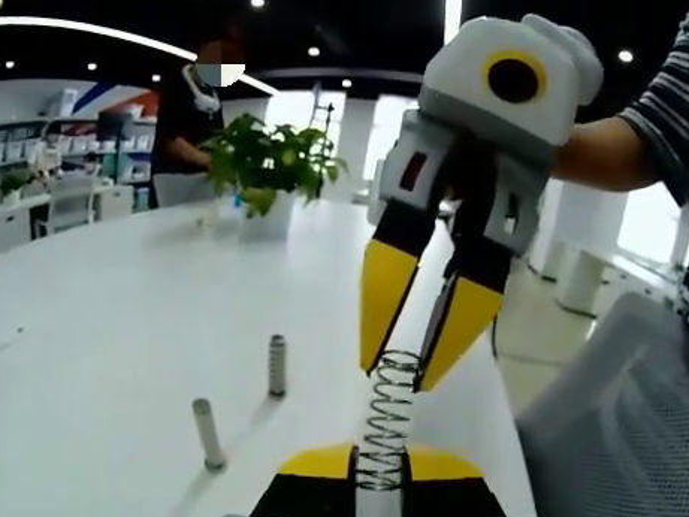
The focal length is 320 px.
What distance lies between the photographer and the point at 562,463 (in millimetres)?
169

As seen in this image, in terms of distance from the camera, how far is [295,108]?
5084 mm

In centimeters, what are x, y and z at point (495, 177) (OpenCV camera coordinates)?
(7.2, -4.2, 13.9)

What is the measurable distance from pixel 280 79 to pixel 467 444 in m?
5.800

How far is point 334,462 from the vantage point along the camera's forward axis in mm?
84

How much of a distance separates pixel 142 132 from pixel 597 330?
196.37 inches

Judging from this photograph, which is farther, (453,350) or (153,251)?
(153,251)

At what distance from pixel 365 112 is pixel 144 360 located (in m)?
5.211

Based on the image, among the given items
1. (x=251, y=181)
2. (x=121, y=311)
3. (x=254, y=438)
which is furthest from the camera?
(x=251, y=181)

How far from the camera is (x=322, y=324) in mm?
390

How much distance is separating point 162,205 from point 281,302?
111.1 centimetres

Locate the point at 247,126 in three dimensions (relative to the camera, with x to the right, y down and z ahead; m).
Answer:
(-0.271, -0.363, 0.786)

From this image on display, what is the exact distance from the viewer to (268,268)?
1.916 ft

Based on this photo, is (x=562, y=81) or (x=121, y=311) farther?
(x=121, y=311)

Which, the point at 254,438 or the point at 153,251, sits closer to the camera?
the point at 254,438

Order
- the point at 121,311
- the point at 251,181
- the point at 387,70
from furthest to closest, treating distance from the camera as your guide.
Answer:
the point at 387,70 > the point at 251,181 > the point at 121,311

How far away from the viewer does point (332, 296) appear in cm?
48.6

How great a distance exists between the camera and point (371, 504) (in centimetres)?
15.4

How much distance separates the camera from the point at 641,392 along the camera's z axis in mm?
142

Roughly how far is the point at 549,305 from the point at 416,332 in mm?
3562

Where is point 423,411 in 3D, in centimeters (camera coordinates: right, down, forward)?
(6.7, 13.4, 24.8)

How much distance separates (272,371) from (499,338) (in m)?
2.384

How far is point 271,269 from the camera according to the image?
0.579 m
